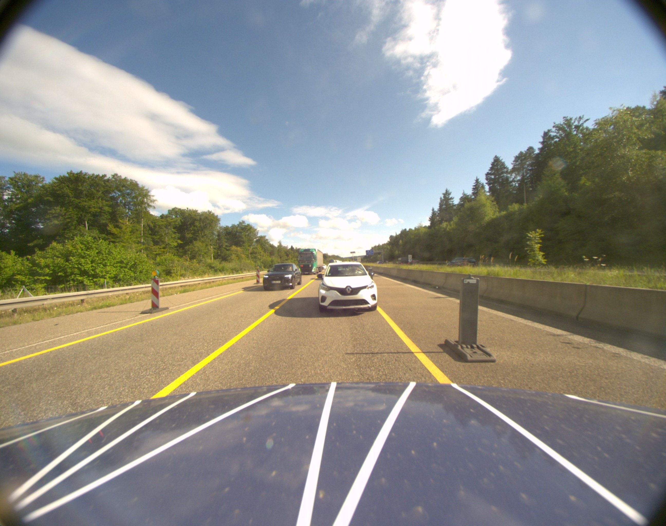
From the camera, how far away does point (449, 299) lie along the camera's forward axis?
940 cm

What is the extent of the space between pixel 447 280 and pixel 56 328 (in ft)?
50.0

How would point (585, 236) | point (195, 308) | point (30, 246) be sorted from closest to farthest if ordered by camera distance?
1. point (195, 308)
2. point (585, 236)
3. point (30, 246)

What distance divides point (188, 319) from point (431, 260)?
236 ft

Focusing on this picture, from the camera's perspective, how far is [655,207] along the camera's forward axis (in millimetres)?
20197

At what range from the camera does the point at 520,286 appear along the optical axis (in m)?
7.30

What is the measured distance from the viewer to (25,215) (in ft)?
162

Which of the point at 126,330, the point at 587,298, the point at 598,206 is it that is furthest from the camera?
the point at 598,206

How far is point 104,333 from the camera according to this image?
20.6 ft

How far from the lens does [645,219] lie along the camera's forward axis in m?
21.2

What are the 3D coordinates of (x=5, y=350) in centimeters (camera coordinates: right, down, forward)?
(-724, 187, 515)

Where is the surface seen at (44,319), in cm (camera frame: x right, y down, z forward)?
(-998, 184, 807)

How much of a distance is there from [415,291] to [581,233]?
93.0 ft

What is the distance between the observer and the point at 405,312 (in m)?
7.36

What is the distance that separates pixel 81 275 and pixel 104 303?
30.5 ft

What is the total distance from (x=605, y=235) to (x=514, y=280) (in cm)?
2765

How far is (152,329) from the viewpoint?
6.52 metres

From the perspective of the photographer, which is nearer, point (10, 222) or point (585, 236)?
point (585, 236)

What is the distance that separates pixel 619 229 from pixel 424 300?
28256 mm

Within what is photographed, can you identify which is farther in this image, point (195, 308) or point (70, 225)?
point (70, 225)

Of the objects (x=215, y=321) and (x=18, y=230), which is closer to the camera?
(x=215, y=321)

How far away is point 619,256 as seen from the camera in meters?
23.1

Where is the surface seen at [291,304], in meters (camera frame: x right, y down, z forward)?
(-1.82, 1.64, 9.93)
